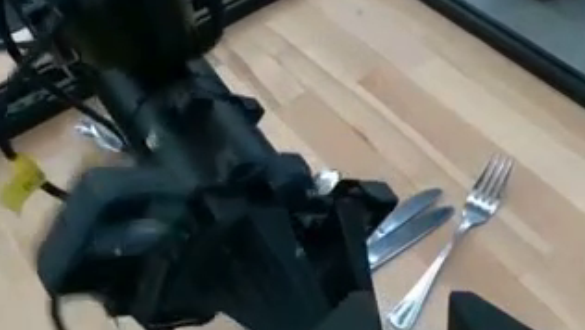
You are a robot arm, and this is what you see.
Give me the range from the camera to the point at 584,4. A rough figure will do. 202 cm
Is the point at 260,304 nearer to the point the photo was taken from than the point at 117,329? (yes/no) Yes
Depth of the point at 152,95 from the viewer? A rough figure will do. 29 cm
